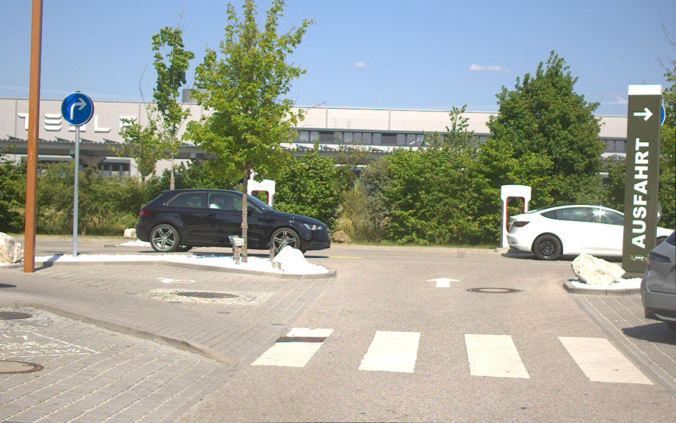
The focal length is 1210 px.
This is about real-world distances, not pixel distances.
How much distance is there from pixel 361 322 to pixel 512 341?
2.32 metres

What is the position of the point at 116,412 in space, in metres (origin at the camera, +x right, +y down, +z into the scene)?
(-1.53, 1.42, 8.40)

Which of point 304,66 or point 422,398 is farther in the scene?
point 304,66

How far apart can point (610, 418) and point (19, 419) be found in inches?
159

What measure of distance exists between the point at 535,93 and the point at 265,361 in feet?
92.8

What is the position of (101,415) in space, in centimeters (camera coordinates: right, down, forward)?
(-162, 143, 835)

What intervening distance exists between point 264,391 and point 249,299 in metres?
6.74

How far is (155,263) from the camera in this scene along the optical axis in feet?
73.4

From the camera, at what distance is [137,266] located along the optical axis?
21463 millimetres

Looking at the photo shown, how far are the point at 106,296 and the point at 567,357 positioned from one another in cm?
685

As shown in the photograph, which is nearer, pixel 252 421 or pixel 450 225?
pixel 252 421

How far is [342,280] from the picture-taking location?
63.1 ft

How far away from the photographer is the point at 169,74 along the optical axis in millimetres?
33732

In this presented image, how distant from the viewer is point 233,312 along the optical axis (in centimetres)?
1508

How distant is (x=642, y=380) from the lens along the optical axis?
1010cm

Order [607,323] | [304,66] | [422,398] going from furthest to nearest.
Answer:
[304,66] → [607,323] → [422,398]

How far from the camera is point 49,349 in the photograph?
11341mm

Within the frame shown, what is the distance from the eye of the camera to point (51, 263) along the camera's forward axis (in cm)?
2100

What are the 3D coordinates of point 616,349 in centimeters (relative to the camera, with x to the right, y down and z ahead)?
(277, 139, 1187)

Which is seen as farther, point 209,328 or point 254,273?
point 254,273

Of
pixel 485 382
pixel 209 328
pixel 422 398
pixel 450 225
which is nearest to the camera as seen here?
pixel 422 398

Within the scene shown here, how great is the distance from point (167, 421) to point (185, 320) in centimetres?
545

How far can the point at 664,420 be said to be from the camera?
8.34m
